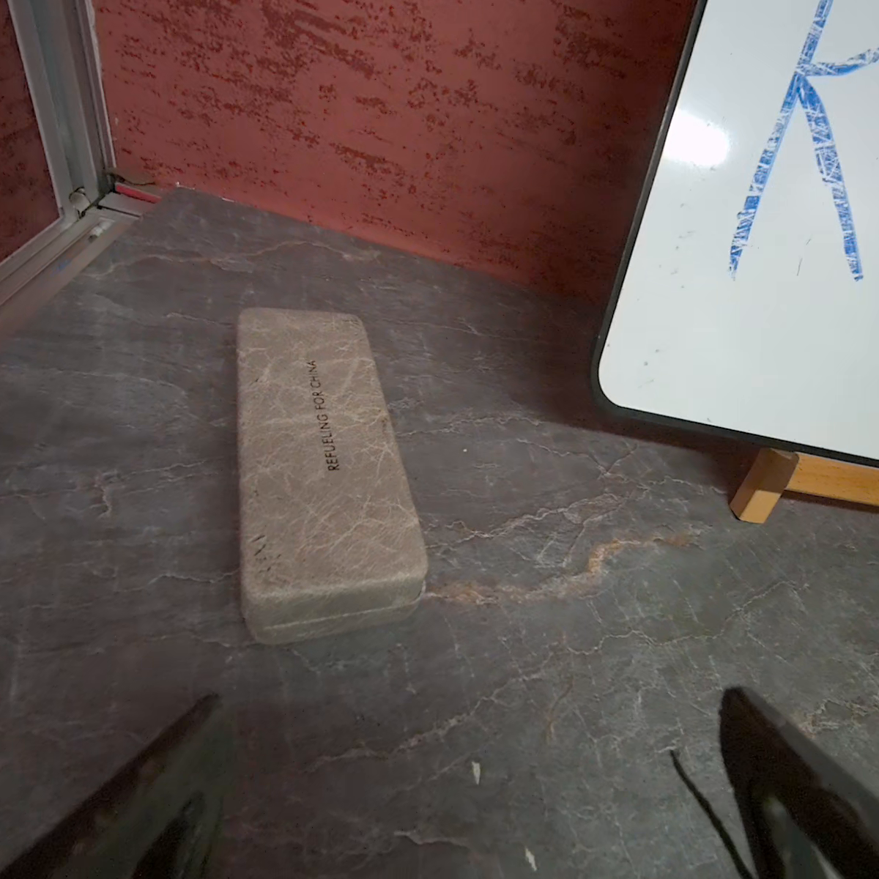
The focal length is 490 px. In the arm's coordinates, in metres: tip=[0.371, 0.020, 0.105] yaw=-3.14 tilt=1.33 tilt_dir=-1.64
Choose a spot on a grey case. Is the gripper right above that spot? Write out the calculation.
Grey case: at (321, 471)
Going straight down, the gripper lands at: (391, 839)
Error right in the picture: about -0.049 m
Error up in the picture: about 0.102 m
Picture right, in the arm's axes = (cos(yaw), sin(yaw)) = (cos(-3.14), sin(-3.14)) = (-1.000, -0.002)
Picture up, in the arm's axes = (-sin(yaw), cos(yaw)) = (0.002, -1.000)
Move = error right * picture right + error up * picture up = -0.049 * (-1.000, -0.002) + 0.102 * (0.002, -1.000) = (0.049, -0.102) m
Target = tip + move = (0.371, 0.020) + (0.049, -0.102) = (0.420, -0.082) m
Distance to move = sqrt(0.049^2 + (-0.102)^2) = 0.113 m
Lined up (within 0.02 m)? 0.113 >= 0.02, so no
